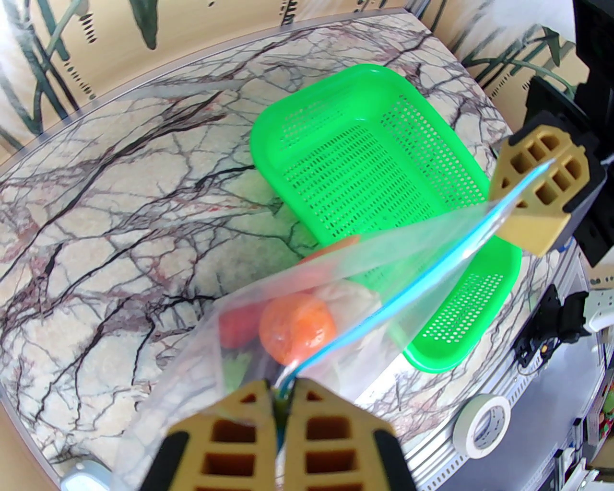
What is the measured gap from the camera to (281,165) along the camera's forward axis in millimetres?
427

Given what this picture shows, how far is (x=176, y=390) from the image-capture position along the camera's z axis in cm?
33.8

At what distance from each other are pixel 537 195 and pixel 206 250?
0.35 meters

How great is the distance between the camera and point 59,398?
30.5 centimetres

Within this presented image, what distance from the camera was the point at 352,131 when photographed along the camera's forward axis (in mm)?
463

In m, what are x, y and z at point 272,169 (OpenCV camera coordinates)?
(-0.007, -0.069, 0.326)

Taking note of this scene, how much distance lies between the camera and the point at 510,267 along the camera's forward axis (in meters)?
0.35

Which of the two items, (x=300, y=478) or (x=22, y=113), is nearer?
(x=300, y=478)

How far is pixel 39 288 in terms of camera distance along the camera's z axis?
0.34 meters

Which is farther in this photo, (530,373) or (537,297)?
(537,297)

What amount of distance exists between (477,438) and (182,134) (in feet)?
2.28

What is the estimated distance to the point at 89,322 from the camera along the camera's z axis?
0.34m

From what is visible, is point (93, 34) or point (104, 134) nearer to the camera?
point (93, 34)

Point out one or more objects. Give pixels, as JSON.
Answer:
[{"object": "zipper", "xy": [383, 311]}]

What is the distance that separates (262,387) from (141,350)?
324 mm

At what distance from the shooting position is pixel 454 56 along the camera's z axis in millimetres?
638

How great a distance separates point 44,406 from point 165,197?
353 mm

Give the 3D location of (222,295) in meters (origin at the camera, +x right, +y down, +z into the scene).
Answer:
(-0.068, 0.070, 0.379)
